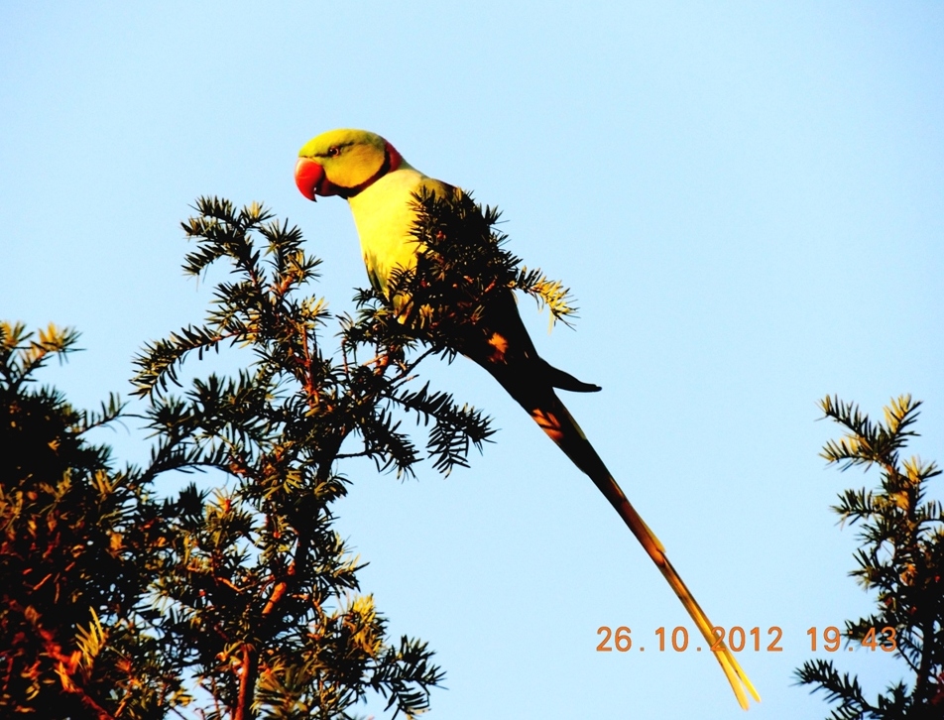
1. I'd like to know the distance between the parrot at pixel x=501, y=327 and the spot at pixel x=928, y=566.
292 mm
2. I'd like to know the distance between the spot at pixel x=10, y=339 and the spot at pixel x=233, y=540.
103 mm
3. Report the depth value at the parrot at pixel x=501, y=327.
694 mm
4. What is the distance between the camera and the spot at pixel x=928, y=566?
455 mm
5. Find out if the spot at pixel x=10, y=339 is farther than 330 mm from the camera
yes
